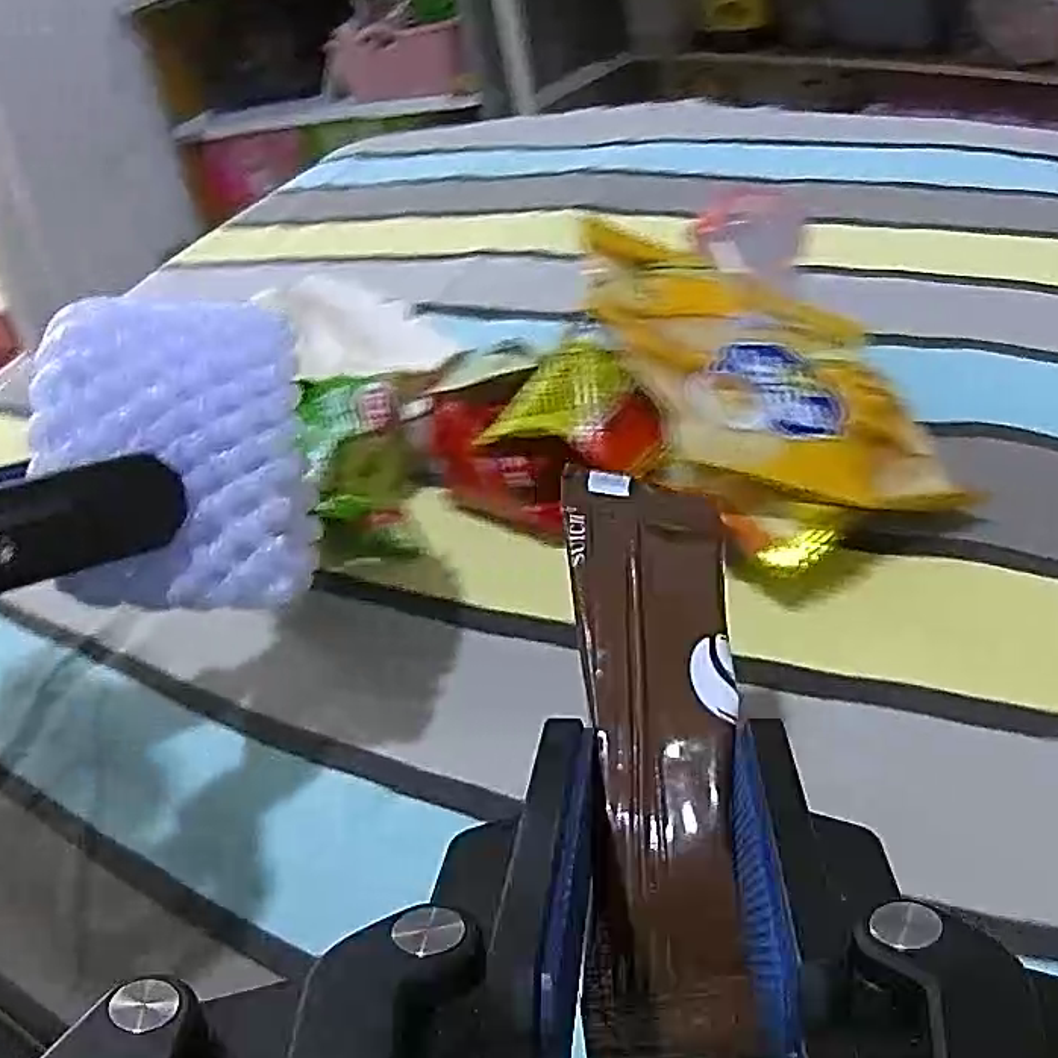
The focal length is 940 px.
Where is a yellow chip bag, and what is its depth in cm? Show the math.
Position in the image: (764, 385)
Endpoints: (593, 316), (943, 468)
Apparent size = sqrt((943 - 593)**2 + (468 - 316)**2) = 382 px
Physical size ~ 10.4 cm
Distance = focal length * physical size / apparent size = 940 * 10.4 / 382 = 25.6 cm
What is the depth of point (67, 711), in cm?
22.8
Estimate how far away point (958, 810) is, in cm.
17.5
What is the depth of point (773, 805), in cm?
9.8
